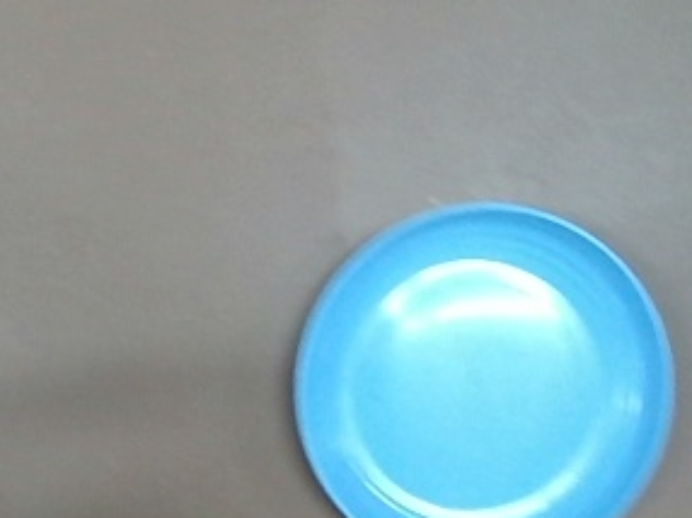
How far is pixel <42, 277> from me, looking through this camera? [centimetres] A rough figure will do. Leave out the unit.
51
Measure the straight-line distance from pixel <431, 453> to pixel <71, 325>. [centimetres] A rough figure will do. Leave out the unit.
21
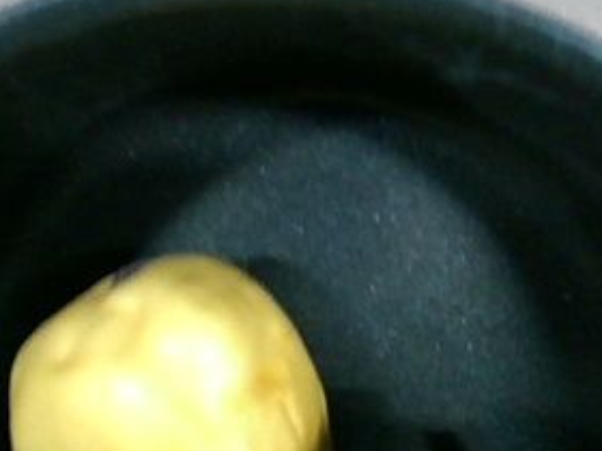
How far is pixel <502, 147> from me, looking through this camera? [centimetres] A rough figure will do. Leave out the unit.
17
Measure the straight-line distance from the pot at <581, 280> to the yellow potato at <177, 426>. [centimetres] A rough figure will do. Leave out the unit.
9
